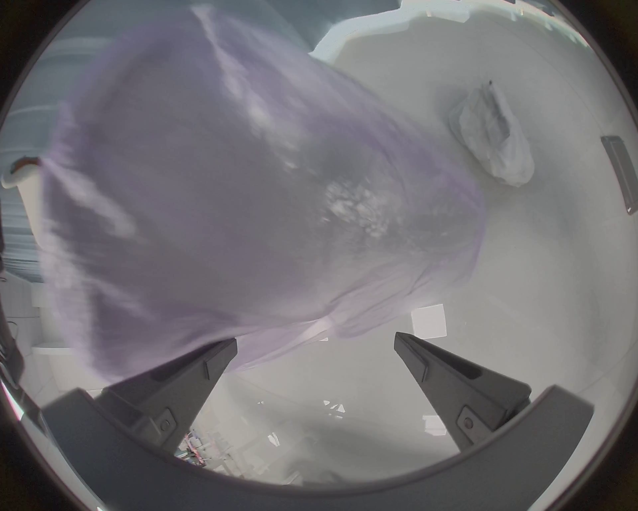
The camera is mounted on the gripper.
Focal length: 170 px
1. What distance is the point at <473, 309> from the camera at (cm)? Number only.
15.2
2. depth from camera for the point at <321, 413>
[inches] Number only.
10.1
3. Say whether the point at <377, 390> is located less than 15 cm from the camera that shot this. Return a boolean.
false
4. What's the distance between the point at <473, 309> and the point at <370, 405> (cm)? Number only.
20.7
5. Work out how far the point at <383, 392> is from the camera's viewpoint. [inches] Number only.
8.0
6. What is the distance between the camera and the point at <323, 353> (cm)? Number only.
26.0
